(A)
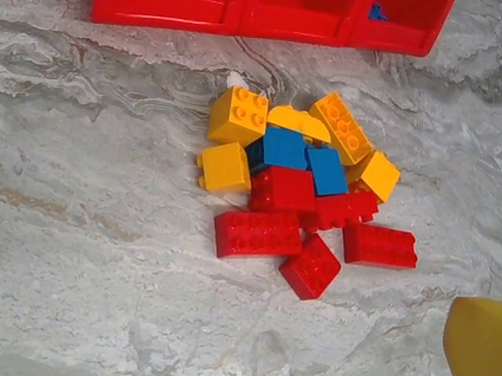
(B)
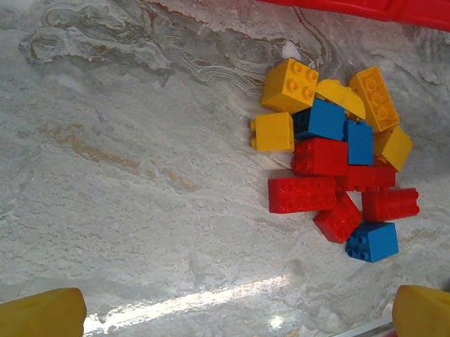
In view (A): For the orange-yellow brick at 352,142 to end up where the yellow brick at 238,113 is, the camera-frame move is 107 mm to the left, 20 mm up and 72 mm back.
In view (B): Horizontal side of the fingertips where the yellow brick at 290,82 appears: right
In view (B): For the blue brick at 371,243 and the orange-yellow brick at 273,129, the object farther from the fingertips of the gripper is the blue brick.
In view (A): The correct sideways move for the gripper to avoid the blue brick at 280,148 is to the left.
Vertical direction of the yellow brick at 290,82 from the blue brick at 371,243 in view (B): up
